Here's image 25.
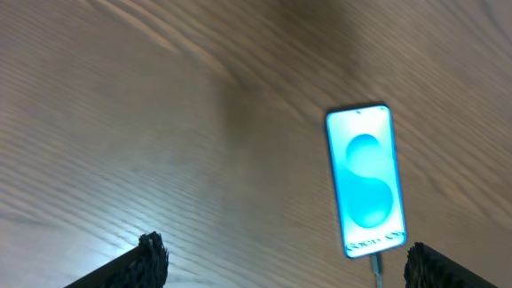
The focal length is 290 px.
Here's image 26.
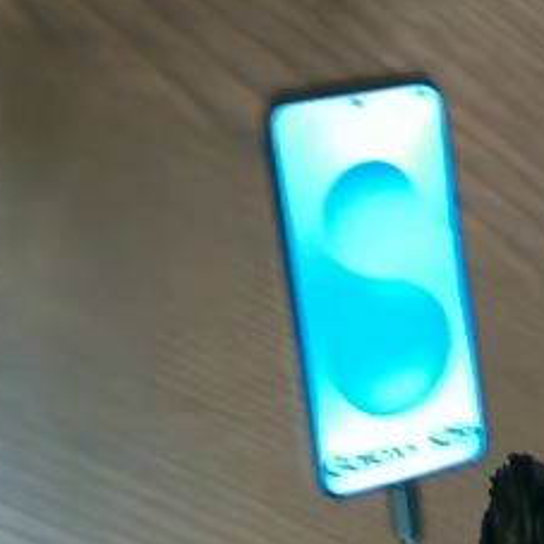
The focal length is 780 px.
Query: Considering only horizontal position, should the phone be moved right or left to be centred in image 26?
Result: left
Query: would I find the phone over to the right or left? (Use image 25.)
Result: right
